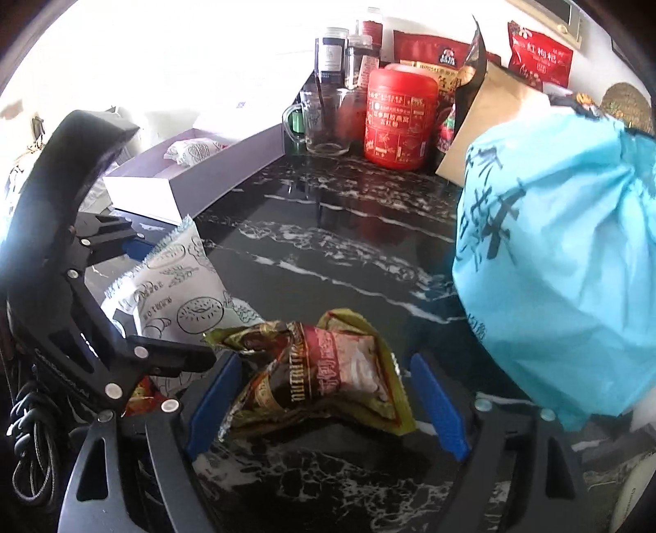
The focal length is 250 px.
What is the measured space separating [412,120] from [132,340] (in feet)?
1.21

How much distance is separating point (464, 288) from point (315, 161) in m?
0.29

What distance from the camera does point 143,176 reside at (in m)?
0.33

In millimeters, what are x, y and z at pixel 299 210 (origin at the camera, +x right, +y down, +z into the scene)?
(-28, -77, 258)

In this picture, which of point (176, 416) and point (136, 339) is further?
point (136, 339)

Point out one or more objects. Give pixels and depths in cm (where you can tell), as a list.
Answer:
- crumpled green-and-red packet [320, 373]: 10.4 cm
- clear glass mug [324, 123]
- open white box [164, 193]: 21.7 cm
- big pale-blue bag [566, 263]
- red canister [400, 119]: 27.6 cm

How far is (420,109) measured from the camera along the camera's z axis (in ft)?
0.86

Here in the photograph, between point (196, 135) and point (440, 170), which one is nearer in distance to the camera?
point (440, 170)

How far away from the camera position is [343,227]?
0.781 ft

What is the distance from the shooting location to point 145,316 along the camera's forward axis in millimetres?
111

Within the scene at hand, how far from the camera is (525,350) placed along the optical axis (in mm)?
114

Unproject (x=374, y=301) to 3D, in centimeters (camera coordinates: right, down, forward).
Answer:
(3.4, 1.3, 18.0)

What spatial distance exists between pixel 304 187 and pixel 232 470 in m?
0.29

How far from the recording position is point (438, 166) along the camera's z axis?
1.044 ft

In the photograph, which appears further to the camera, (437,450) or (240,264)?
(240,264)

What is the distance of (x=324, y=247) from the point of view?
21.9 centimetres

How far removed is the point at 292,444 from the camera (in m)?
0.12

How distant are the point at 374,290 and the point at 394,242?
0.207 feet
